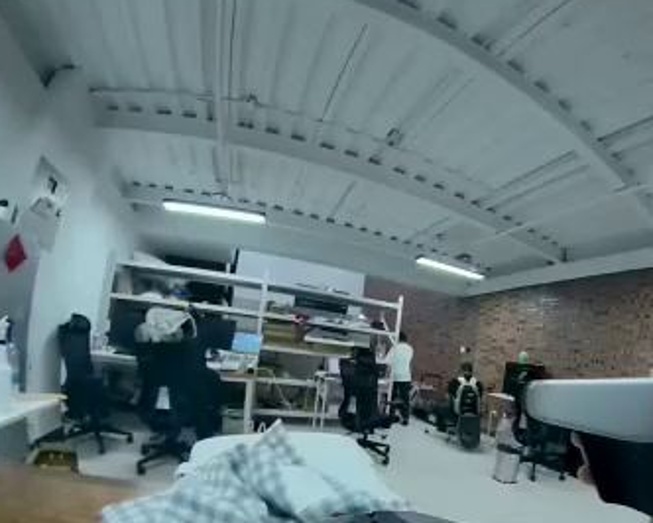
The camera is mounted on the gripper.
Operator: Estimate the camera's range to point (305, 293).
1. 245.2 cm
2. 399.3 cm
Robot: 2.
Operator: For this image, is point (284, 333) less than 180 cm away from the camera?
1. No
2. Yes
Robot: 1.
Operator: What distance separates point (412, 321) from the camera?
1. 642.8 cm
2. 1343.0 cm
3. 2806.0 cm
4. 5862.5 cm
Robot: 1.
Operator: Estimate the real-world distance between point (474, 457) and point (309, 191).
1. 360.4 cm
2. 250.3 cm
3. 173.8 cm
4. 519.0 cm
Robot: 1.
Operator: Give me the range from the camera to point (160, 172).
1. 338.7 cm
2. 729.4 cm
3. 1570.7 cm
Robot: 1.
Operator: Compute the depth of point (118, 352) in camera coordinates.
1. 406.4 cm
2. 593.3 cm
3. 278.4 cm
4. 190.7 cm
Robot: 3.
